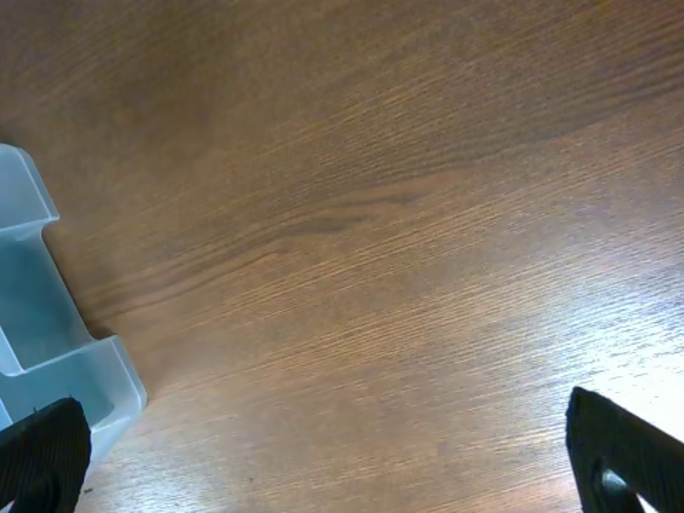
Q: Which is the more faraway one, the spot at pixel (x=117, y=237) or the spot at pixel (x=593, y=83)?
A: The spot at pixel (x=117, y=237)
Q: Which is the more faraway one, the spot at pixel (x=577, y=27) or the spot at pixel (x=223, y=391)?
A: The spot at pixel (x=223, y=391)
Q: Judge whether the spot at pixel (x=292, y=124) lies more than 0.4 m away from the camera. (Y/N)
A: N
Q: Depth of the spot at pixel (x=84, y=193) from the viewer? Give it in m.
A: 0.345 m
